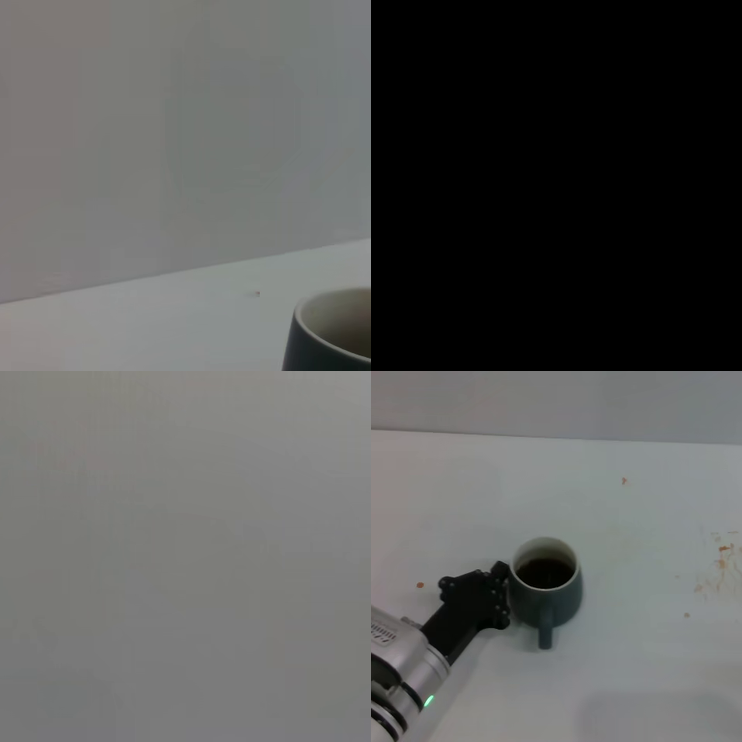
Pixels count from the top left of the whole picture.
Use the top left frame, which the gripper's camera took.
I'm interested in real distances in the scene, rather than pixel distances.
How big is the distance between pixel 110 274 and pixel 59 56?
0.219 metres

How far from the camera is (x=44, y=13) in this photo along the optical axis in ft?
1.290

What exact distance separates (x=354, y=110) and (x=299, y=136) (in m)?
0.088

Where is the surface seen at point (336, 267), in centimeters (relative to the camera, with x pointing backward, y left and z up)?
(-56.7, -17.4, -9.5)

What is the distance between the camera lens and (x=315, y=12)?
0.538 meters

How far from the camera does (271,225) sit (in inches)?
22.46

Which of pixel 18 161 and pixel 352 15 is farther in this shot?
pixel 352 15

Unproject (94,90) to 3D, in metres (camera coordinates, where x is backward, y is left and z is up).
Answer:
(-0.429, 0.083, 0.087)

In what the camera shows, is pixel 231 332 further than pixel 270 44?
No

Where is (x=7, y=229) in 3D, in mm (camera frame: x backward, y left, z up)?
(-421, 161, -40)

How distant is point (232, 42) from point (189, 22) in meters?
0.053

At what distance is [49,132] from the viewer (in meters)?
0.418

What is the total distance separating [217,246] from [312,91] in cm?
20.8

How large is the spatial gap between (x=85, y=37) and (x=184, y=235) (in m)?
0.227

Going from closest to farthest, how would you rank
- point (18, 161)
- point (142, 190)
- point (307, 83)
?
1. point (18, 161)
2. point (142, 190)
3. point (307, 83)

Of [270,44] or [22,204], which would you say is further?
[270,44]

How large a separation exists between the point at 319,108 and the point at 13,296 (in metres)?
0.392

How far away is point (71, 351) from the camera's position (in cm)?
38.9

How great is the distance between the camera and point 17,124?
0.403 meters

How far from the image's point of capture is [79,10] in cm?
40.6

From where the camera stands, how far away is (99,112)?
43.6 centimetres

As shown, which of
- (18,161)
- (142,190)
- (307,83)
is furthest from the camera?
(307,83)

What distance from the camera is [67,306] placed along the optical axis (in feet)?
1.500
